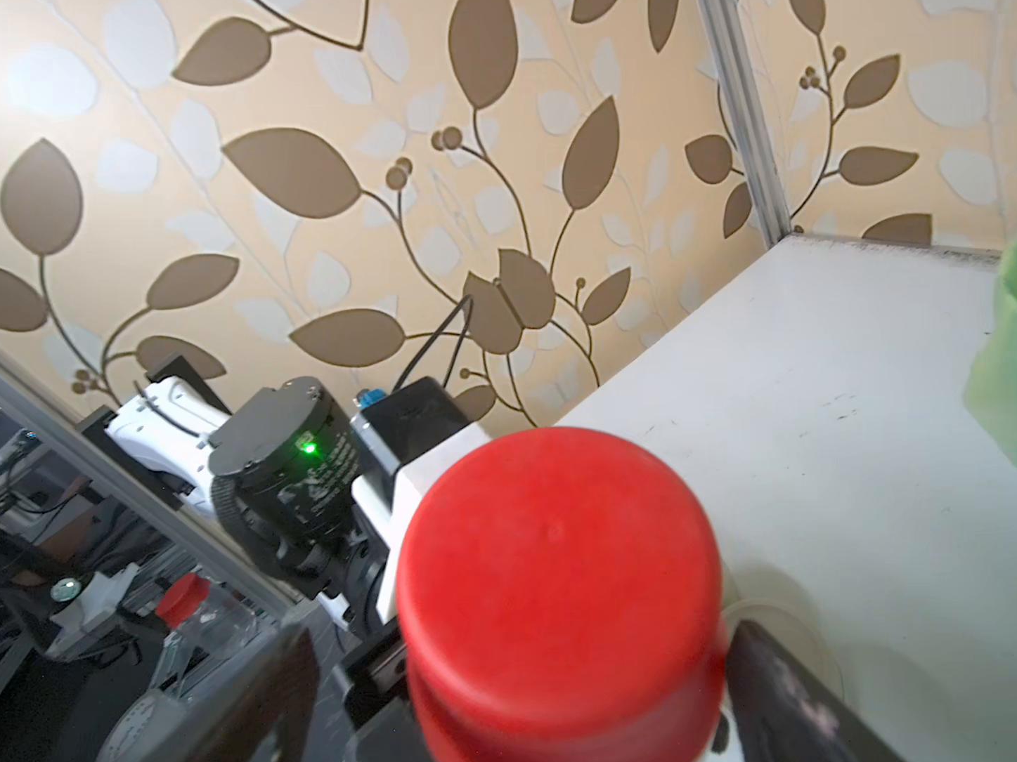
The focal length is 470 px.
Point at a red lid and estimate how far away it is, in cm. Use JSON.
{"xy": [556, 588], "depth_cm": 8.7}
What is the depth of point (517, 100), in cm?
65.4
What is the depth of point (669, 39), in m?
0.691
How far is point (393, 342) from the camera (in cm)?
70.9
